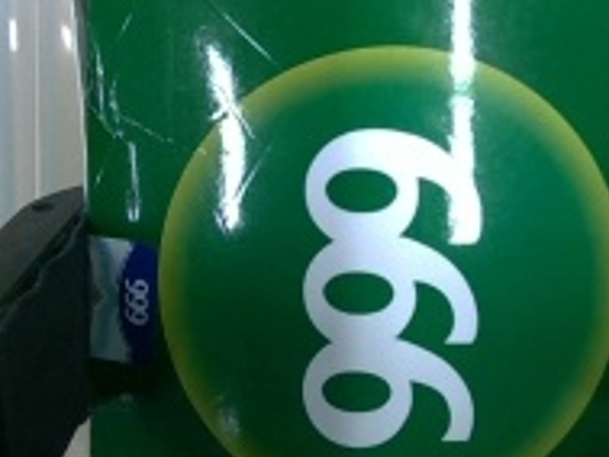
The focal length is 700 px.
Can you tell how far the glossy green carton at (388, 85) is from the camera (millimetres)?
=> Approximately 71 mm.
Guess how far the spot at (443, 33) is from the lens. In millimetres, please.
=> Approximately 70 mm.
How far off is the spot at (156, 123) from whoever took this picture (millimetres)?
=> Approximately 77 mm.
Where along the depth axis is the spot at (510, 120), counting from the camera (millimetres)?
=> Approximately 73 mm.
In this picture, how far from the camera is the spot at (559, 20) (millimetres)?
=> Approximately 71 mm.
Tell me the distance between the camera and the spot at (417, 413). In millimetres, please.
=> Approximately 78 mm.
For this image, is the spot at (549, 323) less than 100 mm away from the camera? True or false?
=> True.
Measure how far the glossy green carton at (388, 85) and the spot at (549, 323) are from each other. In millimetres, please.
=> Approximately 32 mm.
